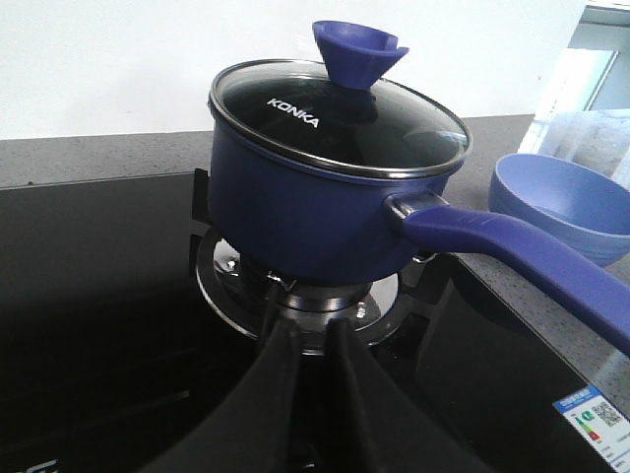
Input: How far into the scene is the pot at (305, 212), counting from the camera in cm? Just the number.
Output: 26.7
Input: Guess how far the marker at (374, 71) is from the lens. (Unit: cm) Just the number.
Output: not in frame
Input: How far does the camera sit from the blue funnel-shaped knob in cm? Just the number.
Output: 26.6
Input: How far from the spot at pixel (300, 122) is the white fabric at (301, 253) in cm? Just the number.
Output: no white fabric in this image
